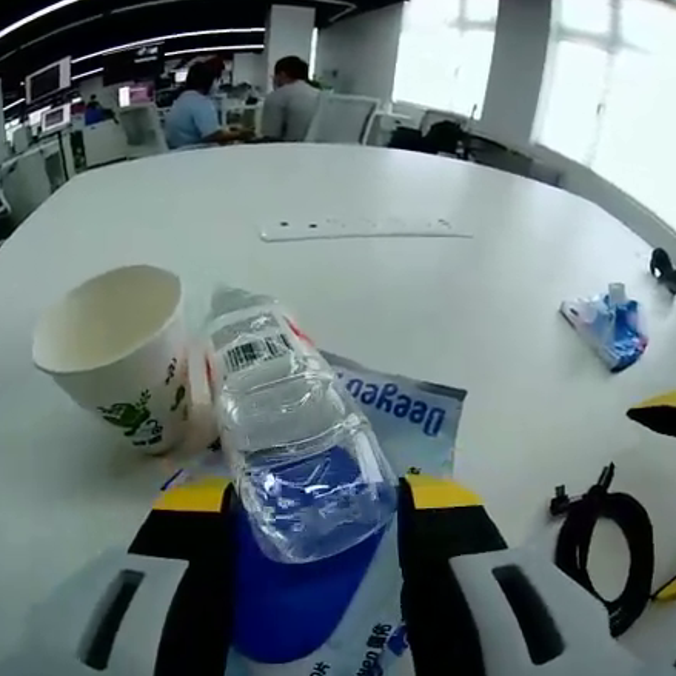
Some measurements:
how far is the bottle near (314, 479) from the paper cup near (110, 341) in real life
In metres, please.

That's roughly 0.122 m.

